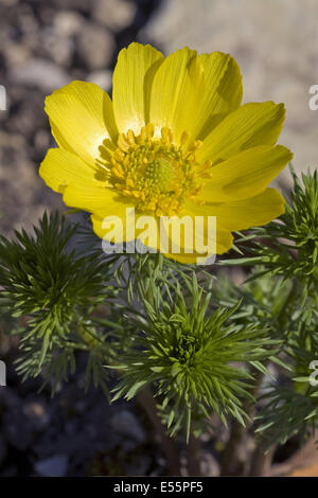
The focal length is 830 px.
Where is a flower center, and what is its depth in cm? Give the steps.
Pixel: (156, 171)
Edge pixels: (110, 155), (200, 184)
Size in the image = √((200 - 110)² + (184 - 155)²) = 95 px
Physical size ≈ 2.4 cm
Depth = focal length × physical size / size in the image = 830 × 2.4 / 95 = 21.0 cm
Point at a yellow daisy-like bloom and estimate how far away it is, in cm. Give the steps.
Pixel: (166, 143)
Edge pixels: (52, 128), (289, 158)
Size in the image = √((289 - 52)² + (158 - 128)²) = 239 px
Physical size ≈ 5.9 cm
Depth = focal length × physical size / size in the image = 830 × 5.9 / 239 = 20.5 cm
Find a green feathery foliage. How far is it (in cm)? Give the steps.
Pixel: (191, 356)
Edge pixels: (134, 339), (261, 367)
Size in the image = √((261 - 134)² + (367 - 339)²) = 130 px
Physical size ≈ 2.9 cm
Depth = focal length × physical size / size in the image = 830 × 2.9 / 130 = 18.5 cm
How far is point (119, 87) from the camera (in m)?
0.206
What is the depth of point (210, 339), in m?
0.185
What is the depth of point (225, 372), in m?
0.182
